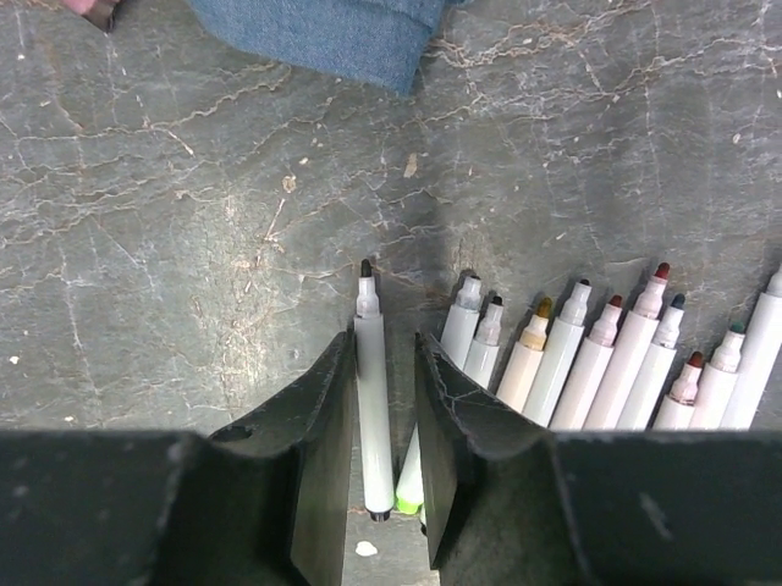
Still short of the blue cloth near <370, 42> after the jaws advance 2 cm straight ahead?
yes

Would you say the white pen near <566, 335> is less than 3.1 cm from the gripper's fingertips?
no

